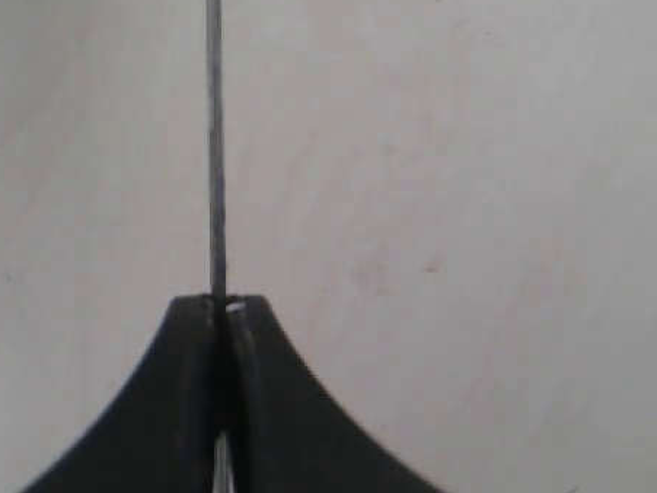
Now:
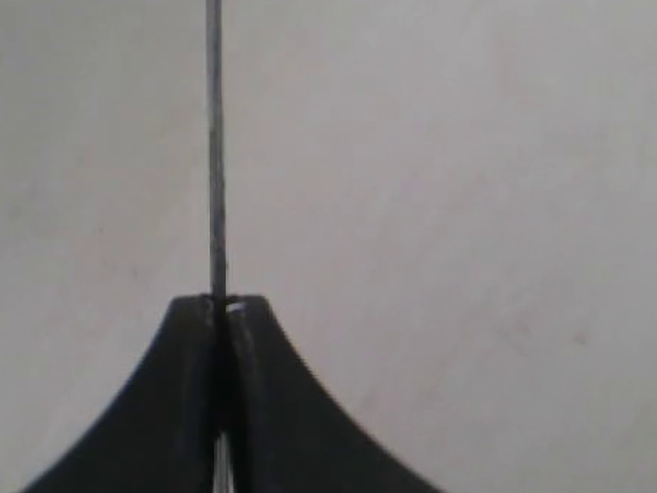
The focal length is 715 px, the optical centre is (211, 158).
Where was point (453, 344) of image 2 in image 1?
[319, 296]
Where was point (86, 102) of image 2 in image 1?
out of view
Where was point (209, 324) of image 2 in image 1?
on the gripper
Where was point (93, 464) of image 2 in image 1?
on the gripper
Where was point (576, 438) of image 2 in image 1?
[444, 365]
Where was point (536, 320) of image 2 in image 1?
[389, 258]
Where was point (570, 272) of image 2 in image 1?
[411, 207]
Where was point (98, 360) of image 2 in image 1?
out of view
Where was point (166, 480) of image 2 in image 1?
on the gripper
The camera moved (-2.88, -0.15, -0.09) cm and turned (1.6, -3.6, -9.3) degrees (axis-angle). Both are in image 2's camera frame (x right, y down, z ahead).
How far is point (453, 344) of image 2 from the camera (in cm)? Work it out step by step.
Same point in image 1: (319, 296)
Lens distortion: small
Without the rotation = (319, 296) rotated by (-1.6, 3.6, 9.3) degrees = (340, 338)
Parallax in x = 340 - 453 = -113 px
Pixels from centre = 340 - 211 = 129 px
Depth = (focal length * move right - pixels from centre * move ahead) / parallax = (715 * (-2.88) - 129 * (-0.09)) / (-113) = (-2059.2 - (-11.61)) / (-113) = -2047.59 / (-113) = 18.1 cm
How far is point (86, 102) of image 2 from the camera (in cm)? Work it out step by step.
Same point in image 1: out of view, so can't triangulate
Depth by eye ≈ 21.4 cm
